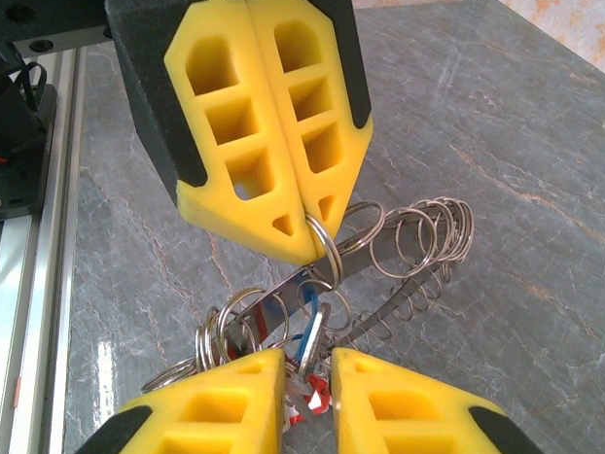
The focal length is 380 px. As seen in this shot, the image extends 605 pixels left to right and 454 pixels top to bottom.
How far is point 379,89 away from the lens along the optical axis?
484 millimetres

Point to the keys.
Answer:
(310,400)

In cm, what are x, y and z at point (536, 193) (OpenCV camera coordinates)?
(23.9, -3.4, 38.0)

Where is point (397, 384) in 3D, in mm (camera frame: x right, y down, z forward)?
(18, 30, 72)

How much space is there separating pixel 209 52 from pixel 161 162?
0.027 m

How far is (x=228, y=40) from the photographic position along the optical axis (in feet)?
0.251

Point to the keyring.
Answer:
(422, 241)

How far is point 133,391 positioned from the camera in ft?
0.825

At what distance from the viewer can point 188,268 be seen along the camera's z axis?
31.0 cm

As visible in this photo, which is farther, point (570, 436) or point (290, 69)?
point (570, 436)

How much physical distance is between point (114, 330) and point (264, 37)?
10.29 inches

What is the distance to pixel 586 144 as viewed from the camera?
43.4 centimetres

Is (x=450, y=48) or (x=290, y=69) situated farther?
(x=450, y=48)

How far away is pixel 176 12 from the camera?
0.234ft

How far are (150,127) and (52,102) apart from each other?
1.471 feet

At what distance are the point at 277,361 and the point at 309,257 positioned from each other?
0.027 m

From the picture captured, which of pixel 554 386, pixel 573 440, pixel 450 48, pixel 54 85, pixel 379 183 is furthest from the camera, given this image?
pixel 450 48

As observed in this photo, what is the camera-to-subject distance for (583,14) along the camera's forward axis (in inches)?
22.38

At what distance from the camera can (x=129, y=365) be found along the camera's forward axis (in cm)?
26.2
